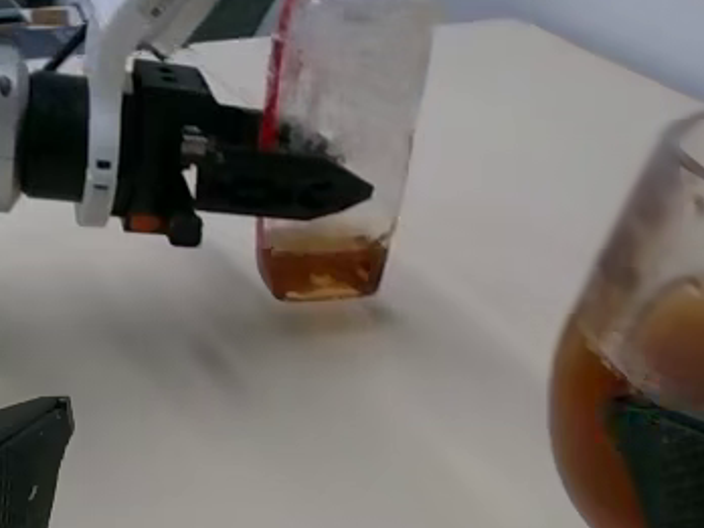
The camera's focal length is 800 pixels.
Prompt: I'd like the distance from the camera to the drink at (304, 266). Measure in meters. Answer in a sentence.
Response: The drink at (304, 266) has a depth from the camera of 0.373 meters.

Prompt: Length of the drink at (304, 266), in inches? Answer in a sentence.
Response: A ruler laid along the drink at (304, 266) would read about 2.4 inches.

